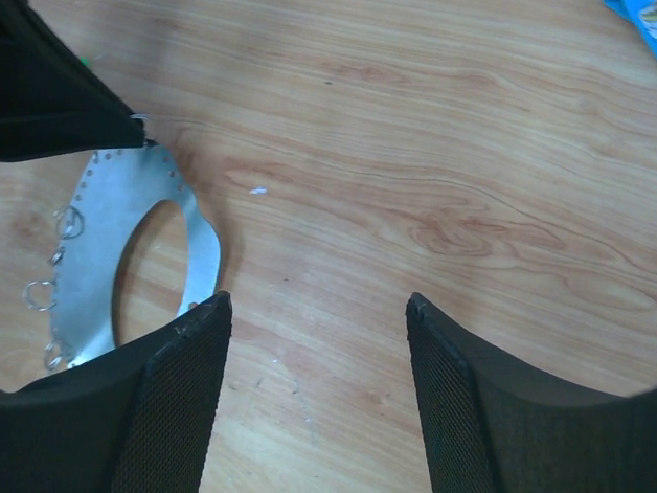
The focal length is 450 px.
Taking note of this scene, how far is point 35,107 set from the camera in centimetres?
22.0

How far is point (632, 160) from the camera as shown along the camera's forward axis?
229 mm

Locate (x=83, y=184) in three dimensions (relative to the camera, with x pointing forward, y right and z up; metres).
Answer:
(0.322, -0.175, 0.044)

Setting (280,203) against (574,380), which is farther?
(280,203)

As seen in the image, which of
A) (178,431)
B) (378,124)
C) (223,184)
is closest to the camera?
(178,431)

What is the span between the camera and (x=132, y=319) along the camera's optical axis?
0.305 metres

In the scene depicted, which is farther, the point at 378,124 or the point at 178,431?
the point at 378,124

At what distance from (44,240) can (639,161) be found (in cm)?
38.5

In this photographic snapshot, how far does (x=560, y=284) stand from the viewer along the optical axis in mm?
236

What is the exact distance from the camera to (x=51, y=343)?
1.058 feet

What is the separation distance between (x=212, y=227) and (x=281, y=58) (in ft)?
0.385

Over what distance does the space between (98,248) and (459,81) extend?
26.2cm

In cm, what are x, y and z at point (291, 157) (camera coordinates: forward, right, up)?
(28.1, -2.3, 5.5)

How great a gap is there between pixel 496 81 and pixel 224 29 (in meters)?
0.179

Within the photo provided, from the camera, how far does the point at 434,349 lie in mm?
102

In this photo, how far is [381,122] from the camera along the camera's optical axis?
10.50 inches

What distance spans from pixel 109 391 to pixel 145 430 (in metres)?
0.015

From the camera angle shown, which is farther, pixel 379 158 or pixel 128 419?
pixel 379 158

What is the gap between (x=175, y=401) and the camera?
0.096 meters

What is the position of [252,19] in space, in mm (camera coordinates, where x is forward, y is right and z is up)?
(294, -50, 149)

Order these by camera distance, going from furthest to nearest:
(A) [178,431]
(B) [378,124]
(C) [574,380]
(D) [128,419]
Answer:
1. (B) [378,124]
2. (C) [574,380]
3. (A) [178,431]
4. (D) [128,419]

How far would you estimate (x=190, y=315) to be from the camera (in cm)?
12.0

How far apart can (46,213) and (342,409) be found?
25.5 cm
